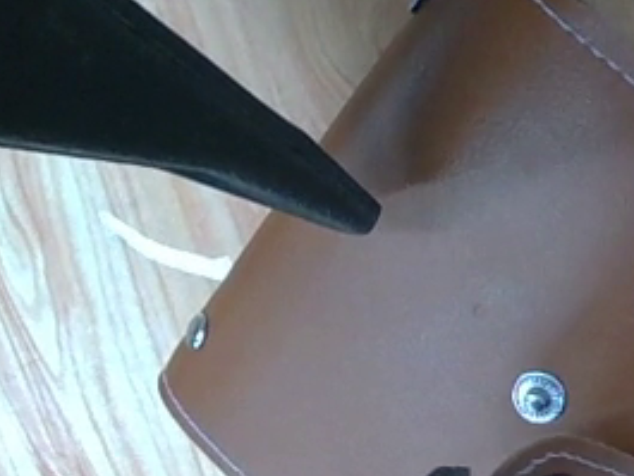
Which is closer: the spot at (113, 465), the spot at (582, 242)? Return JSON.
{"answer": "spot at (582, 242)"}
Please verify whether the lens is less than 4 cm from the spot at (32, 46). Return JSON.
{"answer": false}
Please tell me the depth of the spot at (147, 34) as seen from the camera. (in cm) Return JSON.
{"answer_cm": 10.2}
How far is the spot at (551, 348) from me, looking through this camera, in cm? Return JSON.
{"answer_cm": 16.2}
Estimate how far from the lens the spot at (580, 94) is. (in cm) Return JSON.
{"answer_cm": 15.5}
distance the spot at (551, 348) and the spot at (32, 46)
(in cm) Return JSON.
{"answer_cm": 9.8}
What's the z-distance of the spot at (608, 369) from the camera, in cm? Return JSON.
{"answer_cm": 15.8}
